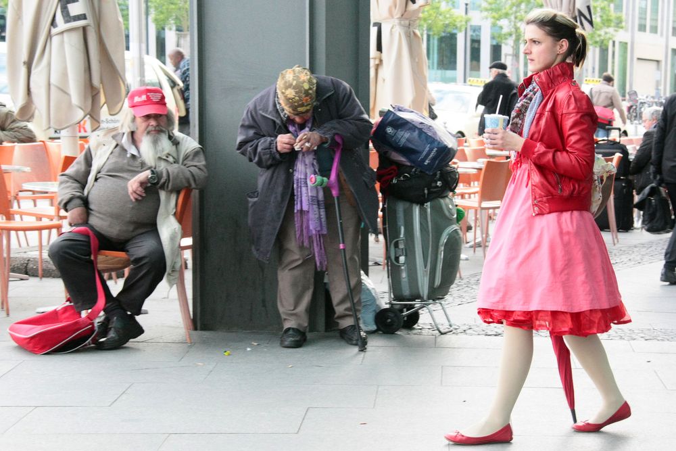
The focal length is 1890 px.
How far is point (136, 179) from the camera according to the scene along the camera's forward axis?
1114cm

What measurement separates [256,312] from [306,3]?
2017 millimetres

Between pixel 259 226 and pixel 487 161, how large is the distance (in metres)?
6.65

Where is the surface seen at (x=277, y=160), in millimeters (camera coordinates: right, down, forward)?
(-345, -370, 10781)

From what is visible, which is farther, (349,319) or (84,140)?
(84,140)

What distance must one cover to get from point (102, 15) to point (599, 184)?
20.4ft

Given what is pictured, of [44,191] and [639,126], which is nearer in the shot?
[44,191]

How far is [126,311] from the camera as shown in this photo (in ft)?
37.0

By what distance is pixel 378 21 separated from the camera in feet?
63.7

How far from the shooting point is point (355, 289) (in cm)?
1148

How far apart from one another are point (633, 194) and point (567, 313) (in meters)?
15.2

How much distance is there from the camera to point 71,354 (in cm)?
1096

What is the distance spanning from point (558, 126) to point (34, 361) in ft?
13.7

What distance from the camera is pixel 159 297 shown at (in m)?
14.6

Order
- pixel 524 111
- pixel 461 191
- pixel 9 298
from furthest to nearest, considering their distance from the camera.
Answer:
pixel 461 191
pixel 9 298
pixel 524 111

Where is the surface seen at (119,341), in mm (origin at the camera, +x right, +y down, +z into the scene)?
(-1288, 685, 11133)

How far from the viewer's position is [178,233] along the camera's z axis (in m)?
11.3

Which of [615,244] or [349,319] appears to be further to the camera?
[615,244]

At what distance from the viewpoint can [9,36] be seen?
13297 millimetres

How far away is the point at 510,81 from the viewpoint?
90.0ft

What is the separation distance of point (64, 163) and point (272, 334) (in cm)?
235

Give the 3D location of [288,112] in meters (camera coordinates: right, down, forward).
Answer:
(-0.28, -0.63, 10.57)

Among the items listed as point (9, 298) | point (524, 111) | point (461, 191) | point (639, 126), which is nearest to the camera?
point (524, 111)
